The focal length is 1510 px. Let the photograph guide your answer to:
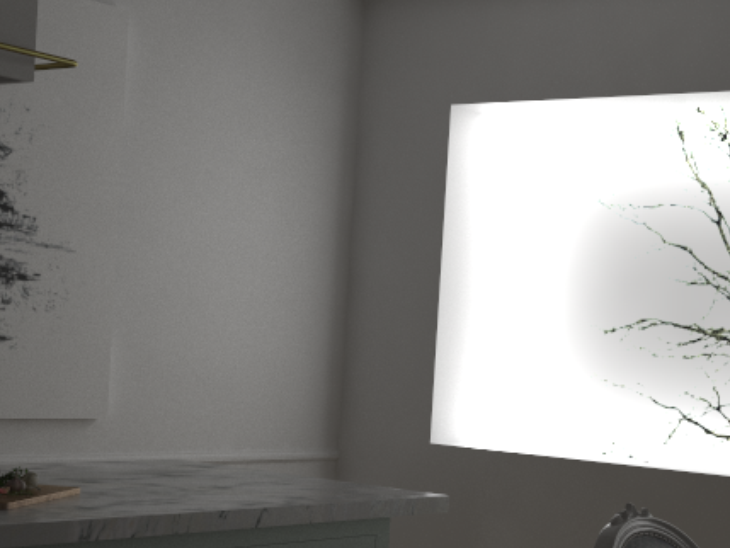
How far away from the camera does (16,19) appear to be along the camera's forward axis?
290 cm

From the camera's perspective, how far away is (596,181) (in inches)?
225

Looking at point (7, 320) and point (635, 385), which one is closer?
point (7, 320)

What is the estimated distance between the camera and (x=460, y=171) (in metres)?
5.73

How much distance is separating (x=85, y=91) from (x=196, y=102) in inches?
19.6

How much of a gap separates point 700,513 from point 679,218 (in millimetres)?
1164

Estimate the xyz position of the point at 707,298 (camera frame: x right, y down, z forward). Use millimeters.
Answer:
(1229, 83, 5356)

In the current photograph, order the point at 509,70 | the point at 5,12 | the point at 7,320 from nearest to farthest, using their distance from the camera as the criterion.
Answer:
1. the point at 5,12
2. the point at 7,320
3. the point at 509,70

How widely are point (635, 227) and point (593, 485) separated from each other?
1.03 m

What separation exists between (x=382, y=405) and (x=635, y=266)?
110cm

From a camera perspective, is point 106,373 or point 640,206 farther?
point 640,206

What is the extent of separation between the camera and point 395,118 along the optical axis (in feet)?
19.2

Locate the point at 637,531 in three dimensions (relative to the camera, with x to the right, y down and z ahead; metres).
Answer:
(0.40, 0.38, 2.16)

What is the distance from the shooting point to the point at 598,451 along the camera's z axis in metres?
5.60

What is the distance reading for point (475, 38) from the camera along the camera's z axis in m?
5.63

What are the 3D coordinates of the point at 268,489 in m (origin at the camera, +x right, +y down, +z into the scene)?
(-0.20, 0.45, 3.21)

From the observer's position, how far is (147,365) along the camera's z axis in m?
5.20

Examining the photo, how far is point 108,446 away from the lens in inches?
200

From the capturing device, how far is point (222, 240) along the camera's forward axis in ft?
17.9

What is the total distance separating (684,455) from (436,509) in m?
2.34

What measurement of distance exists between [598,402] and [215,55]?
1859mm

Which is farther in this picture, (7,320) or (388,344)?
(388,344)

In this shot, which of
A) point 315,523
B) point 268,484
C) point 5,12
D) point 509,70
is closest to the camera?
point 5,12
